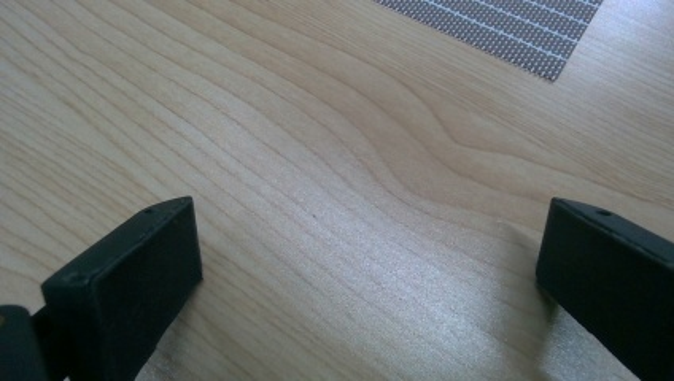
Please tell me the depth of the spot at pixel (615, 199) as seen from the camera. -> The camera is 10.6 cm from the spot at pixel (615, 199).
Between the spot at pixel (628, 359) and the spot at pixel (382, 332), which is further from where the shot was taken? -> It would be the spot at pixel (382, 332).
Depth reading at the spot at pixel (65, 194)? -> Maybe 10.7 cm.
